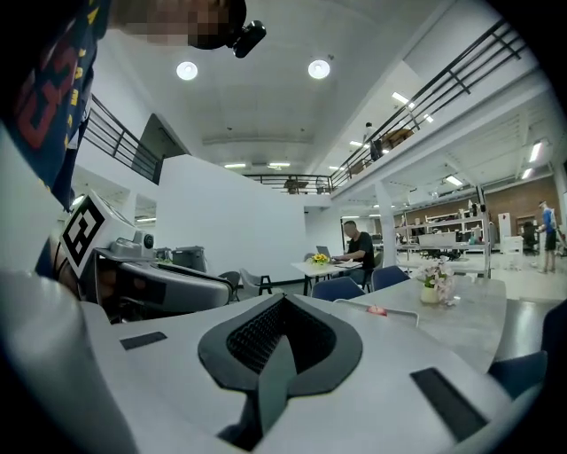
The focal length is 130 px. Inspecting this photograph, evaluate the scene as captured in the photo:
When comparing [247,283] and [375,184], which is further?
[375,184]

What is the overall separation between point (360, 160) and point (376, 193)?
1.311m

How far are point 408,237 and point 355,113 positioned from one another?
3.666 meters

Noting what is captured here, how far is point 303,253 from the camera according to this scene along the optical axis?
125.98 inches

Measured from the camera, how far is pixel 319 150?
5033 millimetres

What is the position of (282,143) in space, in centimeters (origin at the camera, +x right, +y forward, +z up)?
(-9.2, 498.6, 360.7)

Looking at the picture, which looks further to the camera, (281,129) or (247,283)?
(281,129)

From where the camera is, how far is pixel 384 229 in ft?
8.788

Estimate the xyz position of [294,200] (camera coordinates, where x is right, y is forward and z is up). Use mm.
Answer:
(258, 3335, 740)

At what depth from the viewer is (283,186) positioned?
16.029 feet

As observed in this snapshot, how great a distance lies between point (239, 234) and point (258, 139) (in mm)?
4193

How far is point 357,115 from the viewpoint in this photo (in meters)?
2.917

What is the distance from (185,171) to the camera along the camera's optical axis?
275.9 cm

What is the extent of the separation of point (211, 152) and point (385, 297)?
6985 millimetres

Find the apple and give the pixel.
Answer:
(376, 310)

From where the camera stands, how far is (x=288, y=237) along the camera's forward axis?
10.392 ft

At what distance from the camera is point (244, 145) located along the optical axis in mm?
4976

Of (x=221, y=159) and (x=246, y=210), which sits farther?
(x=221, y=159)
